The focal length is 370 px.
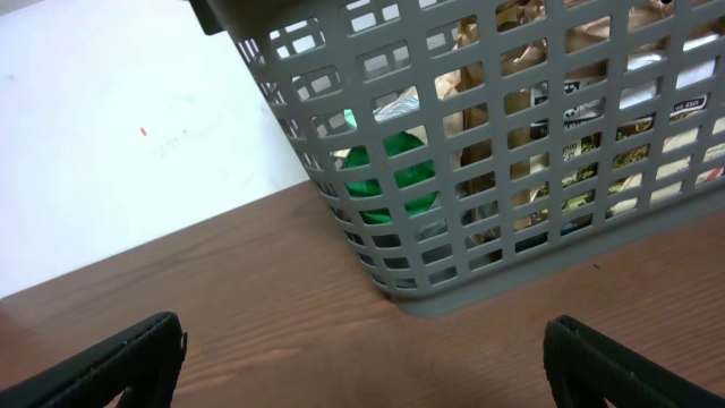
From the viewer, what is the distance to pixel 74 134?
53.0 cm

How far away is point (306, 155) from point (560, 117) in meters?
0.153

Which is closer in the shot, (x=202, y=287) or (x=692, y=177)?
(x=692, y=177)

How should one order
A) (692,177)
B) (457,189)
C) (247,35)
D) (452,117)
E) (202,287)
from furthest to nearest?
(202,287), (692,177), (457,189), (452,117), (247,35)

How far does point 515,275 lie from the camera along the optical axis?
29.8 centimetres

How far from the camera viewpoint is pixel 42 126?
518 millimetres

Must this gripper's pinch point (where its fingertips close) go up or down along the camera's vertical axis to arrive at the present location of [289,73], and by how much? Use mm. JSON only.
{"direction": "up", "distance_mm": 98}

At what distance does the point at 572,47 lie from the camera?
0.197 metres

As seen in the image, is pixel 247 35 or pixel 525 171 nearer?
pixel 247 35

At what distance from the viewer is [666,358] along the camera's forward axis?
0.227m

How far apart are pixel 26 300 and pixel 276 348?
514 mm

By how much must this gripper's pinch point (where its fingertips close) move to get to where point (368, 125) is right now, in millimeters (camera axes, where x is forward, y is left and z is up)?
(100, -3, 76)

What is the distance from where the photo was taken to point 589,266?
0.993ft

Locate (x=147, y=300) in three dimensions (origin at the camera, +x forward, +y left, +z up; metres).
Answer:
(0.465, 0.276, -0.123)

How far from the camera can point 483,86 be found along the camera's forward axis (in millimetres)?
195

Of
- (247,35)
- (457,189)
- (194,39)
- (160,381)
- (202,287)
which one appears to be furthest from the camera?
(194,39)

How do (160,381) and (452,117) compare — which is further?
(452,117)

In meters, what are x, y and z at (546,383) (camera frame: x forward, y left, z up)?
(0.236, -0.118, -0.116)

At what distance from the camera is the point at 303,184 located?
0.622m

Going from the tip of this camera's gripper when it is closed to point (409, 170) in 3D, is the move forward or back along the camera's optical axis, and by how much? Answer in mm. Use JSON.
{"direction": "forward", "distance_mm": 125}

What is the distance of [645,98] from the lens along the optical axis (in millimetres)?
224

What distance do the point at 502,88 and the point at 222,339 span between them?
33.4 centimetres

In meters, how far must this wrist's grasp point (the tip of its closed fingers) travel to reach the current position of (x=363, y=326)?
0.238

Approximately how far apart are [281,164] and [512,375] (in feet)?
1.545

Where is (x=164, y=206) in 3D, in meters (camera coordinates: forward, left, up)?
(0.603, 0.329, -0.004)

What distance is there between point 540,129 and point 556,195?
5.4 cm

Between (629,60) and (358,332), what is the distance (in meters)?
0.273
